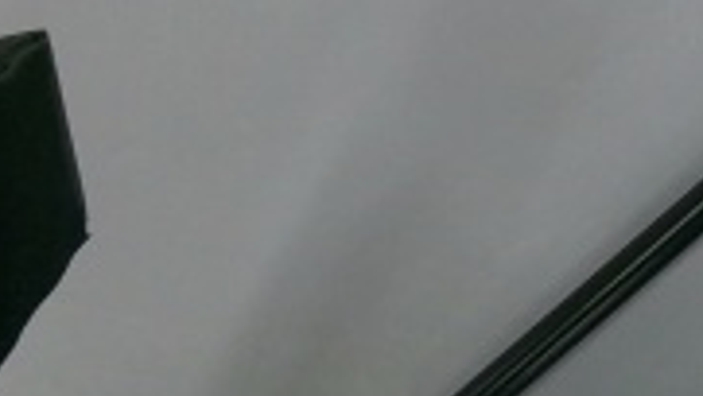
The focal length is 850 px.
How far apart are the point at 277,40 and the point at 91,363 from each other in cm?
7.2

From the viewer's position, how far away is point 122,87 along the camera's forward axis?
17.1cm

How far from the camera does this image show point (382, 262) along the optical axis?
16.2 centimetres

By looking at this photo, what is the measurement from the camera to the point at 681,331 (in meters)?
0.153

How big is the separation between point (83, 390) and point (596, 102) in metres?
0.113

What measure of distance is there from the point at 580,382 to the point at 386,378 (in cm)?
3.6

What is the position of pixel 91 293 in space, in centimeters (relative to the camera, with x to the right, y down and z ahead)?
(-5.0, 1.8, 17.0)

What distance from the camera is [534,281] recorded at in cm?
15.8

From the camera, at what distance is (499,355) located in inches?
6.23

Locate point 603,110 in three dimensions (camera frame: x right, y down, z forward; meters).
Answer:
(0.048, -0.017, 0.157)

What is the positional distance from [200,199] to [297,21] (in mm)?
40

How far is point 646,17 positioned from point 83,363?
0.418 feet

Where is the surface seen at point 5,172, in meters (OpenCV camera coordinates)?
(-0.032, -0.003, 0.083)

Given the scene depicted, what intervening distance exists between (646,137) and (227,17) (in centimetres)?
8.5

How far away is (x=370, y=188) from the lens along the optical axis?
0.534 feet

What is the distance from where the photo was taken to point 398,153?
0.532ft

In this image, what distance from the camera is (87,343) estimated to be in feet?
0.557

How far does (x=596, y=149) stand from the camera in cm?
15.7
